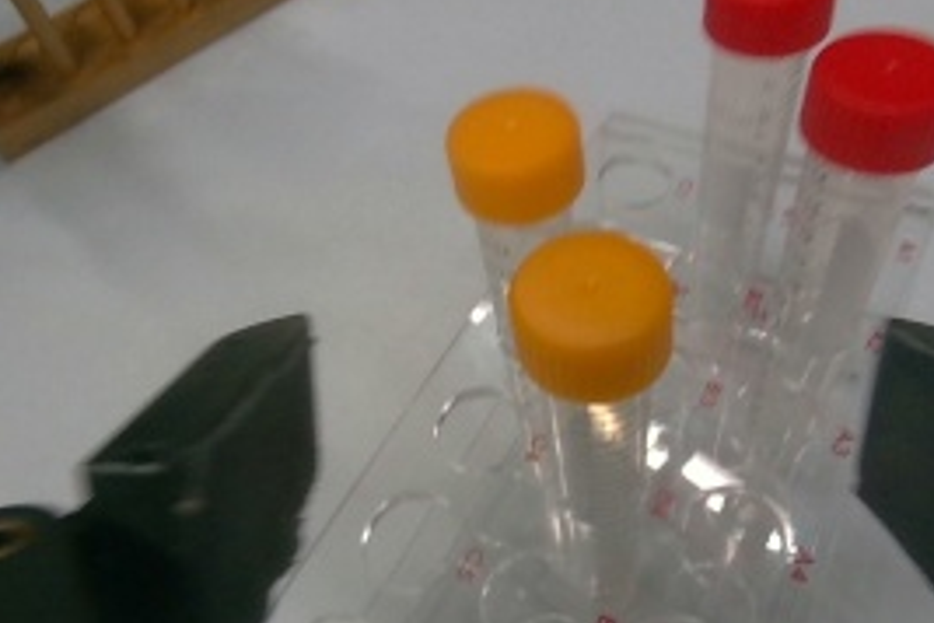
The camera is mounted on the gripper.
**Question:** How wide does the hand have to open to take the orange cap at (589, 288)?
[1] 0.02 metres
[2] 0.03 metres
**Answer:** 1

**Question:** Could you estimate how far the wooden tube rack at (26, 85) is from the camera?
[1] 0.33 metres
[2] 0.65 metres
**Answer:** 1

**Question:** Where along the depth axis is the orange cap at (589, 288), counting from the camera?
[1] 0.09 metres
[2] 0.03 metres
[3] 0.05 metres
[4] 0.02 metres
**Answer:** 1

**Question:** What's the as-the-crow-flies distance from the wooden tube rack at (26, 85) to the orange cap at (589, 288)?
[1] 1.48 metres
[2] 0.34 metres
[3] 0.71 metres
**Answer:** 2

